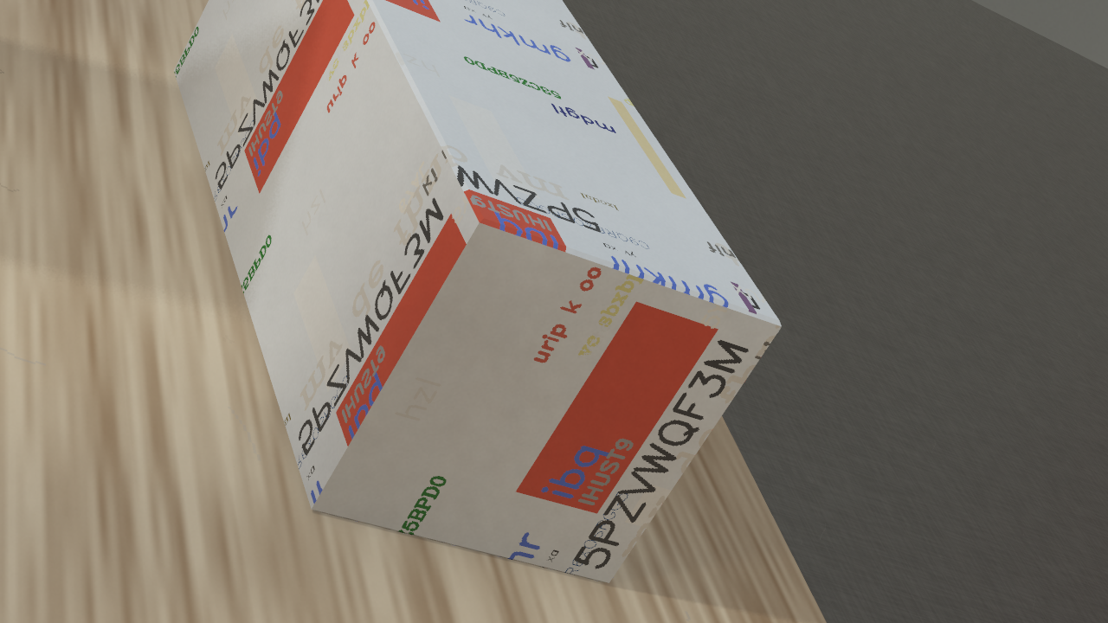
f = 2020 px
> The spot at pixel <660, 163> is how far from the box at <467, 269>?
approx. 9.0 cm
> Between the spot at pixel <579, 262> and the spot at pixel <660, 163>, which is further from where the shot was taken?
the spot at pixel <660, 163>
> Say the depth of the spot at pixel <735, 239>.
approx. 288.8 cm
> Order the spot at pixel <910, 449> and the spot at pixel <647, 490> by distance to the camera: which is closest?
the spot at pixel <647, 490>
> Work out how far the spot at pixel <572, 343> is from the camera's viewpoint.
approx. 39.6 cm
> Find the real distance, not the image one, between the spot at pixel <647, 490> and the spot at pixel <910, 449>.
approx. 217.9 cm
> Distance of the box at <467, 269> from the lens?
approx. 37.9 cm
